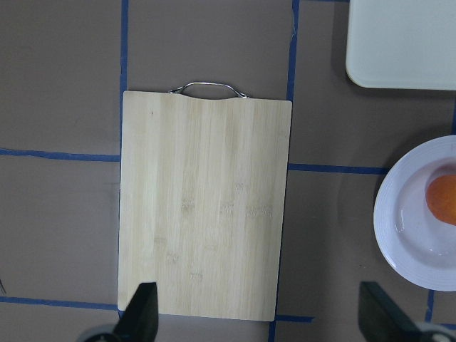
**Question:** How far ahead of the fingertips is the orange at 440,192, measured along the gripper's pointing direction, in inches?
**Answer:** Estimated 11.1 inches.

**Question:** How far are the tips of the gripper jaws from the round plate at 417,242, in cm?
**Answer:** Estimated at 42.1 centimeters.

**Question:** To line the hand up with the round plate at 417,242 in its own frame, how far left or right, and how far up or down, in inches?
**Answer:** You'd move 10.3 inches right and 3.2 inches down.

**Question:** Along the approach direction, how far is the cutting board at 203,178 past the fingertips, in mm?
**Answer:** About 330 millimeters.

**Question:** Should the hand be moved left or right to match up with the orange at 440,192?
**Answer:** right

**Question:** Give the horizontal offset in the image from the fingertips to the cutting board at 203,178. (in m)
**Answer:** About 0.054 meters left, I think.

